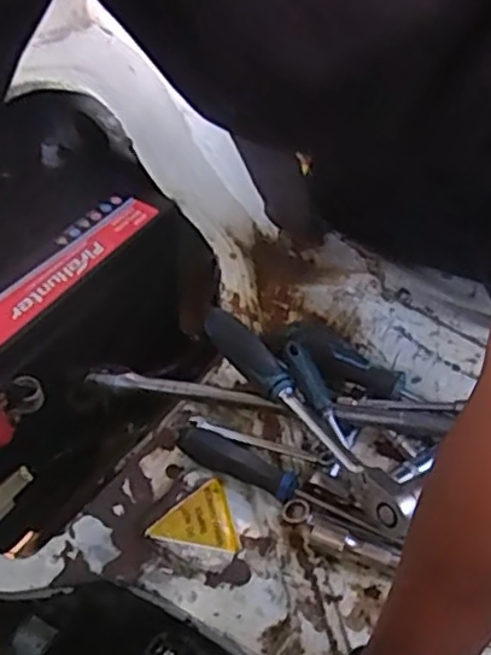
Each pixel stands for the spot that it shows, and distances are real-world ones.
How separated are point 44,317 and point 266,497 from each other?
22.4 cm

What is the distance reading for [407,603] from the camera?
1.220 ft

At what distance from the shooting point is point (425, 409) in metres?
0.584

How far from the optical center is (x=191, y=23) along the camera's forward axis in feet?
0.895

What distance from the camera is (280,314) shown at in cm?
69.2

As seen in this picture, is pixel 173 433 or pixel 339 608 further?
pixel 173 433

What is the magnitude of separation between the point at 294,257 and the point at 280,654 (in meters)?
0.392

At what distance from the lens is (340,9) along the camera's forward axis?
0.827 ft

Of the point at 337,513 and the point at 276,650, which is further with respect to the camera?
the point at 337,513

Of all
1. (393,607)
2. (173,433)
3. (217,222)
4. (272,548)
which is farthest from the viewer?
(217,222)

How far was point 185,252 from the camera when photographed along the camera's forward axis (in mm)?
736

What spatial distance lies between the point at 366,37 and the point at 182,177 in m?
0.474

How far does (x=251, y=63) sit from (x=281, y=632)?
1.151 feet

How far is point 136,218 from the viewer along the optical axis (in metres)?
0.668

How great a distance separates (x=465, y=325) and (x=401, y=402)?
96 millimetres

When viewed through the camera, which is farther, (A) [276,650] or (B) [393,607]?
(A) [276,650]

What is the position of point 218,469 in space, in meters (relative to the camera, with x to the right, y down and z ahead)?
(-0.021, 0.111, 0.571)

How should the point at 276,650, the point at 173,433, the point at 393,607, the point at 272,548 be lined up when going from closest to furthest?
the point at 393,607, the point at 276,650, the point at 272,548, the point at 173,433

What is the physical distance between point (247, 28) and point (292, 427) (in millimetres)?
381

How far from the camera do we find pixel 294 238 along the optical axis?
0.686 m

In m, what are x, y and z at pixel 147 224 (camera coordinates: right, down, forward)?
(-0.086, -0.089, 0.666)

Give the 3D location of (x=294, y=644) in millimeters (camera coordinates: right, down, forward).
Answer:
(32, 205, 463)

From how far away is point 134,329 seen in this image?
0.725 metres
